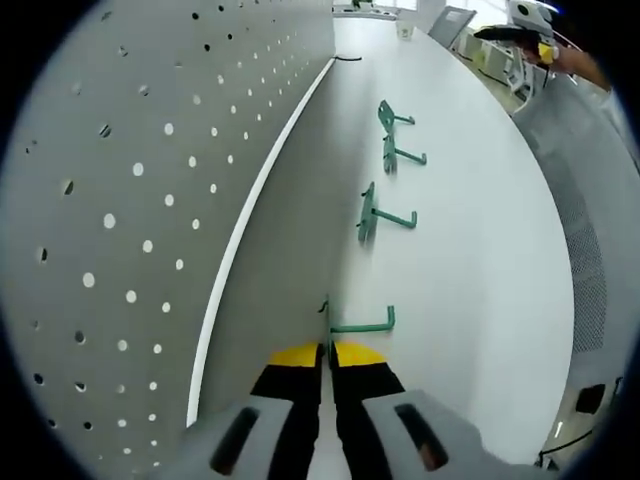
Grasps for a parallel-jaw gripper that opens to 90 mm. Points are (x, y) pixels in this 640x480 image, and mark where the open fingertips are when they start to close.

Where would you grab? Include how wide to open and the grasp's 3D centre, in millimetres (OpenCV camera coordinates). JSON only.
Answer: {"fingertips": [[365, 113], [410, 123]], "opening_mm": 52, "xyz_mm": [72, -143, 199]}

